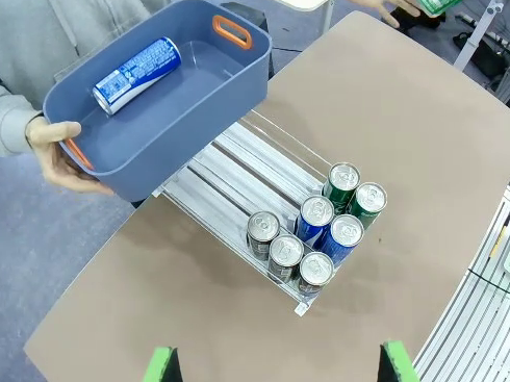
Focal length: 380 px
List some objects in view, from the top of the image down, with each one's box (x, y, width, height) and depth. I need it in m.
1. blue soda can: [93, 37, 89, 79], 0.505 m
2. metal can rack: [153, 111, 178, 205], 0.736 m
3. blue soda can: [296, 196, 38, 51], 0.566 m
4. silver soda can: [247, 211, 33, 50], 0.574 m
5. blue soda can: [320, 214, 44, 51], 0.558 m
6. silver soda can: [269, 234, 35, 49], 0.562 m
7. silver soda can: [298, 252, 36, 45], 0.556 m

